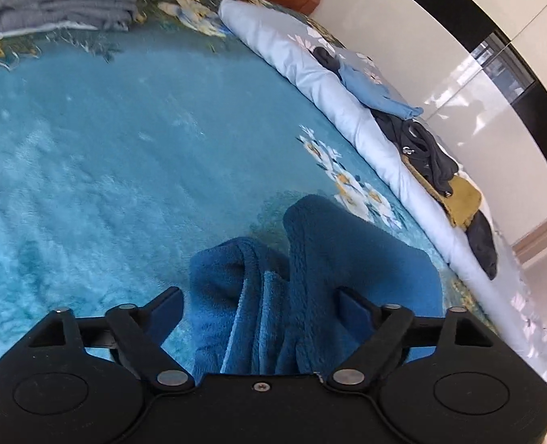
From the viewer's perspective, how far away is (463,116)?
1477 mm

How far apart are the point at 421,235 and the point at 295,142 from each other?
0.305 m

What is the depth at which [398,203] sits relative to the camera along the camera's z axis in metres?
0.546

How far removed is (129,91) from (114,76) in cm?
3.0

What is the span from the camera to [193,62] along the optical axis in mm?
390

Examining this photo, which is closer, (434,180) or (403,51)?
(434,180)

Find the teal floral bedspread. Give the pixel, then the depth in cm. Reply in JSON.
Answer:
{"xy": [98, 158], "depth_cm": 20.4}

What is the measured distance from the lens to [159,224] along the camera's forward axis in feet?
0.693

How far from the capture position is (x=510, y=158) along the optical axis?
1403 millimetres

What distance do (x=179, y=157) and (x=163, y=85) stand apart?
12.2cm

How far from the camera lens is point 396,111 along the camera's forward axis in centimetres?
60.3

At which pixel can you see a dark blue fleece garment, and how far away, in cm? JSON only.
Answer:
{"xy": [315, 287], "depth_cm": 13.7}

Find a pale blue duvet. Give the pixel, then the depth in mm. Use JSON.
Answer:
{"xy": [299, 65], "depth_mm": 541}

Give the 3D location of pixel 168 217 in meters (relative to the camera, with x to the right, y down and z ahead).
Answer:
(-0.079, -0.003, 0.219)

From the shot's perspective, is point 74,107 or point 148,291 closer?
point 148,291

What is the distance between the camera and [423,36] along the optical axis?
4.557 feet

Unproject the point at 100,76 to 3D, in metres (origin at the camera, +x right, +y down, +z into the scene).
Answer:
(-0.182, -0.155, 0.253)

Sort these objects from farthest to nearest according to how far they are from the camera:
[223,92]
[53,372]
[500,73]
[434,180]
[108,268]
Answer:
[500,73]
[434,180]
[223,92]
[108,268]
[53,372]

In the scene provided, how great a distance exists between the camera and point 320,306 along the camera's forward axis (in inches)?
5.21

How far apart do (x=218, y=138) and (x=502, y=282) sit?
782 mm
